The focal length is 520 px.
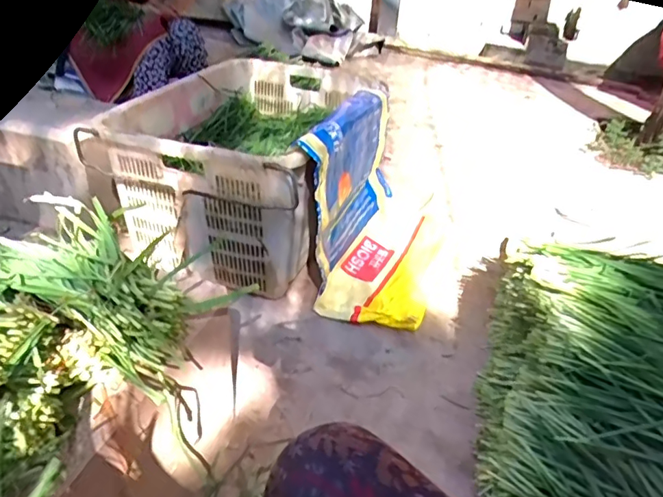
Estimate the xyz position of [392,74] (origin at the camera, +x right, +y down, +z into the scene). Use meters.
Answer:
(0.291, -0.829, 2.470)

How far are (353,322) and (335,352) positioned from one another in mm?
107

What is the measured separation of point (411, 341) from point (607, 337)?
430 mm

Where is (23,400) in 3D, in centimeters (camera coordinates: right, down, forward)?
(-27.0, 13.4, 45.5)

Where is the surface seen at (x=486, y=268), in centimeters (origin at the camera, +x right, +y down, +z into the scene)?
(41.0, 5.3, 137.3)

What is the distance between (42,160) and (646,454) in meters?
1.32

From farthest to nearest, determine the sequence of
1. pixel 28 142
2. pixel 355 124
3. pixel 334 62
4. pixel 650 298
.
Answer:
pixel 334 62
pixel 28 142
pixel 355 124
pixel 650 298

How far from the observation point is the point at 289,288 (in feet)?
4.06

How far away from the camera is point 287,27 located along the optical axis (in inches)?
103.69

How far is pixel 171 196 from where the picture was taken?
1064 mm

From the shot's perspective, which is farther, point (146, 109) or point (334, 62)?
point (334, 62)

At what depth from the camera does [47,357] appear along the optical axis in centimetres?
52.6

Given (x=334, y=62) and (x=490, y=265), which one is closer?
(x=490, y=265)

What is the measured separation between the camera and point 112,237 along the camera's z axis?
59.9 cm

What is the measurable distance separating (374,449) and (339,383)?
23.44 inches

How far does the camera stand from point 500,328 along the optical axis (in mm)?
1011

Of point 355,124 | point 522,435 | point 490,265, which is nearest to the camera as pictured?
point 522,435

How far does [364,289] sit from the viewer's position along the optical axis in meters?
1.20

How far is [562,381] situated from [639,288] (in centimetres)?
33.0

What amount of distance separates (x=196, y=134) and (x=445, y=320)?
2.543 ft

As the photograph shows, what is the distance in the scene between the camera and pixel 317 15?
258.0 cm

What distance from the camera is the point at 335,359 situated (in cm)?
106.1

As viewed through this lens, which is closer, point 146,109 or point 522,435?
point 522,435
